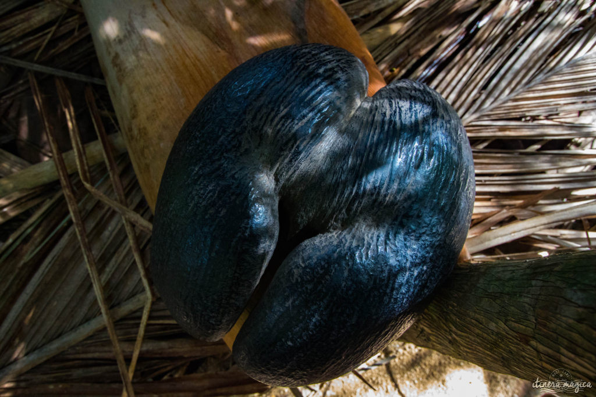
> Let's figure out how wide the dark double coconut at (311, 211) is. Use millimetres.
Around 275 mm, I'd say.
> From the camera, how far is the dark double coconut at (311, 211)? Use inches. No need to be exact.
Somewhere near 18 in.
